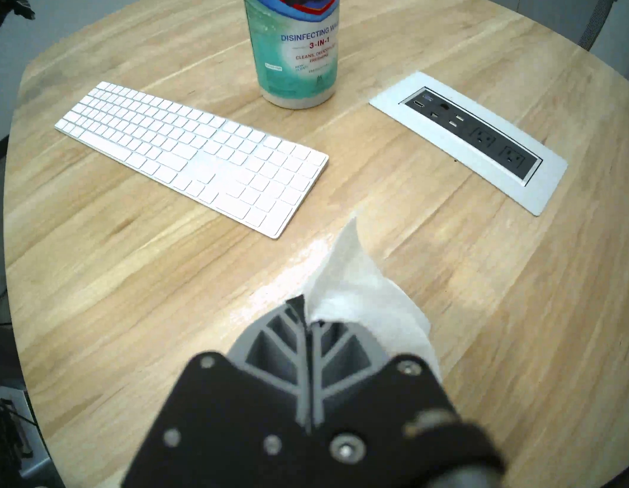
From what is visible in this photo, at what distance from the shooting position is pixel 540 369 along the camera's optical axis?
21.6 centimetres

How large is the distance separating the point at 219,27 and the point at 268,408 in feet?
2.107

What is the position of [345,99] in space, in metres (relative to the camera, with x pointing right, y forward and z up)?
(0.043, 0.372, 0.194)

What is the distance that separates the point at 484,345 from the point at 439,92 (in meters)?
0.334

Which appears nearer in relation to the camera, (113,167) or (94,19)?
(113,167)

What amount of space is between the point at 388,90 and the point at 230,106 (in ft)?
0.720

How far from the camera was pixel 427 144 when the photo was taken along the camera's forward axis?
0.332 m

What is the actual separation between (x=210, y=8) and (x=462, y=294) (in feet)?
2.383

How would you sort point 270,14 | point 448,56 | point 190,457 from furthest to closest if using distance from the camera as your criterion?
1. point 448,56
2. point 270,14
3. point 190,457

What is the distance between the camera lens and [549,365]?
21.7 cm

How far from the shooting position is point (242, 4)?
0.542 m

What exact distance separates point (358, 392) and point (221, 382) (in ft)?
0.111

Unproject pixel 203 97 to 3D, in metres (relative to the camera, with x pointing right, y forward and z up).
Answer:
(-0.157, 0.381, 0.208)

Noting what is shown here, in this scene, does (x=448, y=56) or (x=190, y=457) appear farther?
(x=448, y=56)

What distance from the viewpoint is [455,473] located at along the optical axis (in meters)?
0.044

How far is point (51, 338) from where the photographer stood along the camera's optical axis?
0.228 meters

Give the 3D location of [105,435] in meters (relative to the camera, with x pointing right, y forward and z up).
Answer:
(-0.166, 0.195, -0.155)

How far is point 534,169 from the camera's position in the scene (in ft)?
1.029

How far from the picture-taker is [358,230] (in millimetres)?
279

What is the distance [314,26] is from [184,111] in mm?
196

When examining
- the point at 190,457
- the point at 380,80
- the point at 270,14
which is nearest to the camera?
the point at 190,457

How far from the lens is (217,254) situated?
10.53 inches

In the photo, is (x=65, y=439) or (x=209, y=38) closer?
(x=65, y=439)
